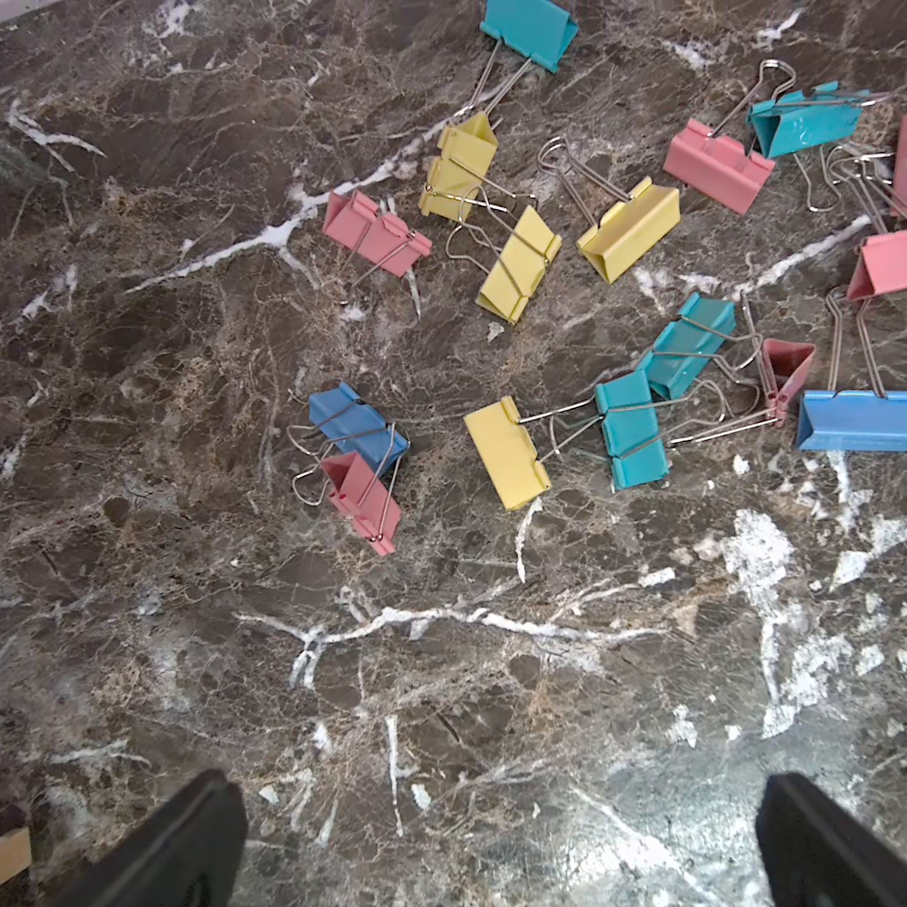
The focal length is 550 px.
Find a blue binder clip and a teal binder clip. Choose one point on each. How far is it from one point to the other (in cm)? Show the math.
Blue binder clip: at (873, 420), depth ≈ 25.9 cm
Teal binder clip: at (797, 120), depth ≈ 27.4 cm
Gap in the image plane ≈ 14.5 cm
Depth gap = 27.4 - 25.9 = 1.5 cm
Distance = √(gap in the image plane² + depth gap²) = √(14.5² + 1.5²) = 14.6 cm
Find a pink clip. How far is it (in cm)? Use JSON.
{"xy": [366, 230], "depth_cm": 27.7}
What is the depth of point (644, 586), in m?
0.280
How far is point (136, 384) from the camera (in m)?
0.328
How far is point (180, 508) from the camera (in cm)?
31.6
